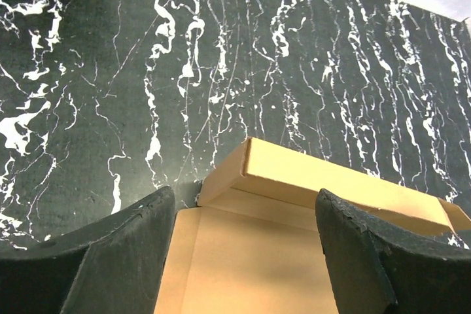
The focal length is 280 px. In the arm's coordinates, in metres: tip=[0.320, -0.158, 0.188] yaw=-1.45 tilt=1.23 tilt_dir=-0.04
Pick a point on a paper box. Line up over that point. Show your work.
Paper box: pixel (258, 261)
Where the gripper would land: (180, 222)
Error right in the image ≈ 0.090 m
Error up in the image ≈ -0.041 m
Image right, in the arm's axes = (cos(yaw), sin(yaw)) = (cos(-1.45), sin(-1.45)) = (0.121, -0.993)
Image up, in the arm's axes = (-sin(yaw), cos(yaw)) = (0.993, 0.121)
Move = error right × image right + error up × image up = 0.090 × (0.121, -0.993) + (-0.041) × (0.993, 0.121) = (-0.030, -0.094) m
Goal = tip + move = (0.320, -0.158) + (-0.030, -0.094) = (0.290, -0.252) m
Distance to move = √((-0.030)² + (-0.094)²) = 0.099 m
Lined up before the move (within 0.02 m)? 0.099 ≥ 0.02, so no
